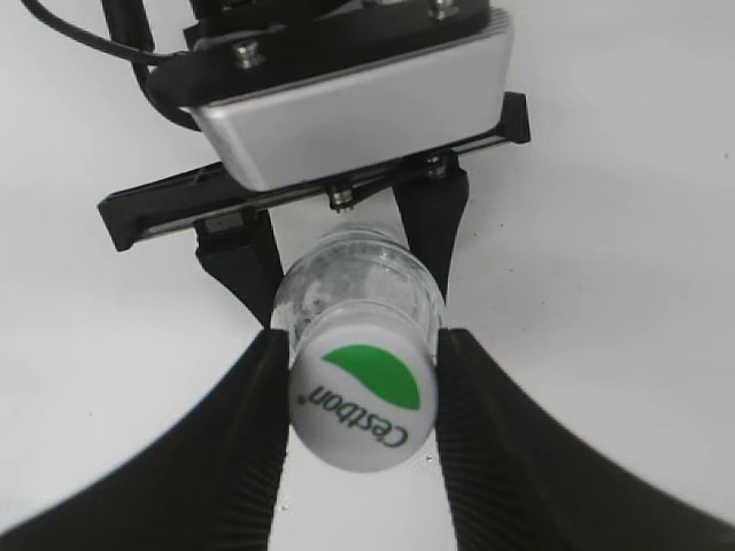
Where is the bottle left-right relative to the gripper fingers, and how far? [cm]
0.1 cm left

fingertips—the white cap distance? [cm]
1.0 cm

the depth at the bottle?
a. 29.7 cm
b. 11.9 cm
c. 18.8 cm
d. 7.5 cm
b

